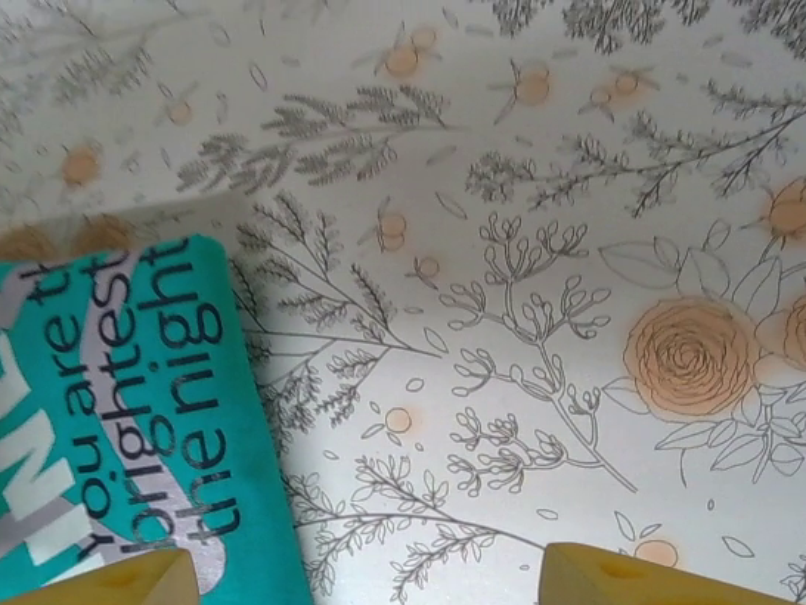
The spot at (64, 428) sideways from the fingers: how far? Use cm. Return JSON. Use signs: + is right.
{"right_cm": -9.9}
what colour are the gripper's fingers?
the gripper's fingers are yellow.
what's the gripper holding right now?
nothing, it looks empty
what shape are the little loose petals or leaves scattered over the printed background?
they're mostly small pointed ovals.
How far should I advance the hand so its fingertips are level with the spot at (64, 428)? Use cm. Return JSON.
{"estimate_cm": 9.3}
